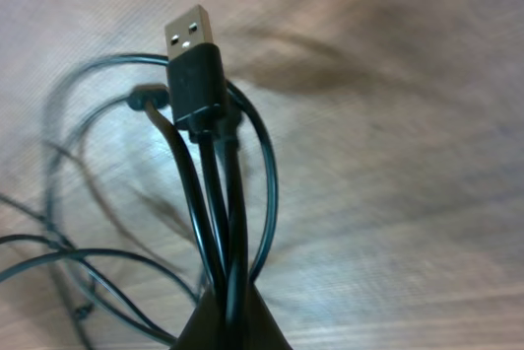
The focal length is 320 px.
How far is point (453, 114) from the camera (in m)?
0.114
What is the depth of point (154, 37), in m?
0.155
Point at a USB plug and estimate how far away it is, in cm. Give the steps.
Location: (198, 89)
Endpoints: (167, 77), (222, 68)
Size in pixels = sqrt((222 - 167)^2 + (77 - 68)^2) = 56 px
Real size: about 1.7 cm
Distance = focal length * real size / size in pixels = 320 * 1.7 / 56 = 9.7 cm
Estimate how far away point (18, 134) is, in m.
0.222
